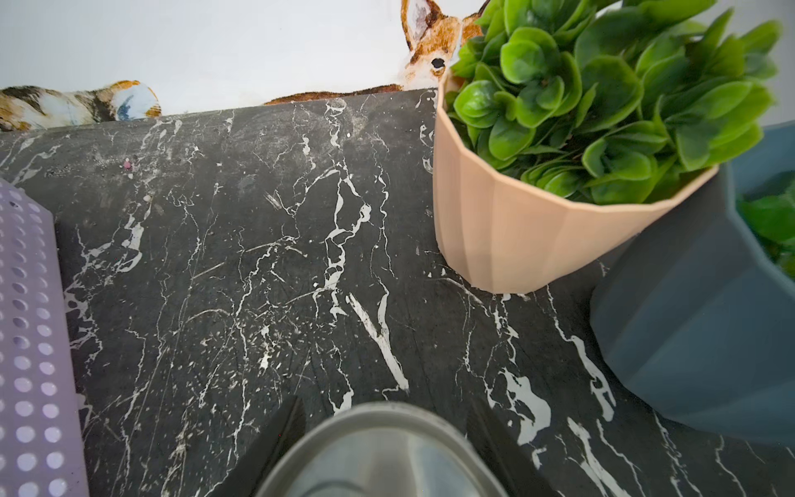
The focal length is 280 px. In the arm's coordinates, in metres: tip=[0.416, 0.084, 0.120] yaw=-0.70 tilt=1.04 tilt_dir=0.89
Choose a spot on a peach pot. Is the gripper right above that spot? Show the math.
Peach pot: at (514, 235)
Where the gripper would land: (392, 428)
Offset right in the image ≈ 0.066 m
Offset up in the image ≈ 0.078 m
Image right, in the arm's axes = (cos(yaw), sin(yaw)) = (cos(-0.70), sin(-0.70)) = (0.765, -0.644)
Image up, in the arm's axes = (-sin(yaw), cos(yaw)) = (0.644, 0.765)
Move = offset right × image right + offset up × image up = 0.066 × (0.765, -0.644) + 0.078 × (0.644, 0.765) = (0.101, 0.017) m
Target = tip + move = (0.416, 0.084) + (0.101, 0.017) = (0.517, 0.101) m
Distance to move = √(0.101² + 0.017²) = 0.102 m
Lined up (within 0.02 m)? 0.102 ≥ 0.02, so no
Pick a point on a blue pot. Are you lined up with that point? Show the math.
Blue pot: at (694, 299)
Where the gripper would land: (392, 428)
Offset right in the image ≈ 0.137 m
Offset up in the image ≈ 0.044 m
Image right, in the arm's axes = (cos(yaw), sin(yaw)) = (cos(-0.70), sin(-0.70)) = (0.765, -0.644)
Image up, in the arm's axes = (-sin(yaw), cos(yaw)) = (0.644, 0.765)
Move = offset right × image right + offset up × image up = 0.137 × (0.765, -0.644) + 0.044 × (0.644, 0.765) = (0.133, -0.055) m
Target = tip + move = (0.416, 0.084) + (0.133, -0.055) = (0.549, 0.029) m
Distance to move = √(0.133² + (-0.055)²) = 0.144 m
Lined up (within 0.02 m)? 0.144 ≥ 0.02, so no
